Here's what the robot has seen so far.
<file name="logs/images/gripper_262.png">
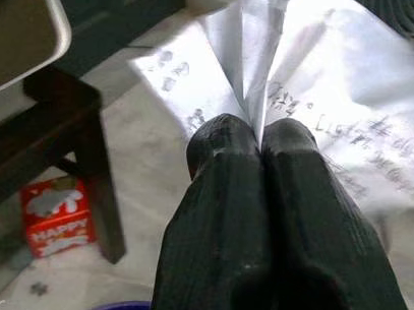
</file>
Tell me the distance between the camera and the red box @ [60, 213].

About 32.5in.

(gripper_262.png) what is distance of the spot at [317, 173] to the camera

Depth: 2.8in.

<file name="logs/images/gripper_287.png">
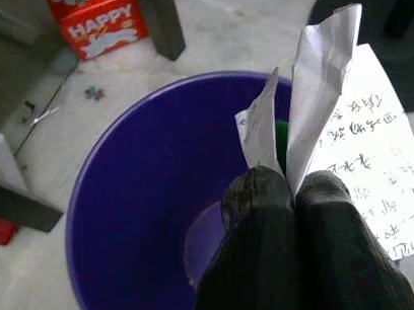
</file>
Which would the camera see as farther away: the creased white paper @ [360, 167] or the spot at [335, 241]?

My answer is the creased white paper @ [360, 167].

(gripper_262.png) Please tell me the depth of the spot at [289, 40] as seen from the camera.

Looks like 4.4in.

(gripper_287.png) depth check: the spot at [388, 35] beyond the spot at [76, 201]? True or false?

True

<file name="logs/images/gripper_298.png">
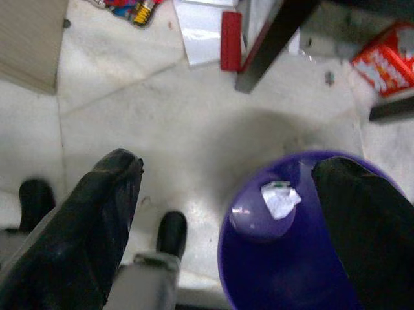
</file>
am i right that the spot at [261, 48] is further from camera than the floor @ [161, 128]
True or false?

False

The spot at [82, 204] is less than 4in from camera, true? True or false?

True

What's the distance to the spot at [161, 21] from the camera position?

I'd estimate 25.3in.

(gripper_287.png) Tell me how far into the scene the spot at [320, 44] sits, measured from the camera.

4.4in, roughly.

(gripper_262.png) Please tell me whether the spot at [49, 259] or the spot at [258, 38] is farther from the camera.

I think the spot at [49, 259].

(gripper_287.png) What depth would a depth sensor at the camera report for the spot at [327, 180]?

The camera is 3.5in from the spot at [327, 180].

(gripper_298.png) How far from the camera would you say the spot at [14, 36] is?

Close to 19.9in.

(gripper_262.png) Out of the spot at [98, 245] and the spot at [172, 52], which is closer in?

It looks like the spot at [172, 52] is nearer.

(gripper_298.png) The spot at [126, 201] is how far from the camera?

It's roughly 3.3in from the lens.

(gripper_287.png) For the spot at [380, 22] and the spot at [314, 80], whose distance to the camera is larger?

The spot at [380, 22] is deeper.

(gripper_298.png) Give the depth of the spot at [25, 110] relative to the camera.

It's about 24.7in away.

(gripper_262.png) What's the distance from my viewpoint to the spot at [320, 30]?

Approximately 4.6in.

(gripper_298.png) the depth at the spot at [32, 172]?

Close to 24.7in.

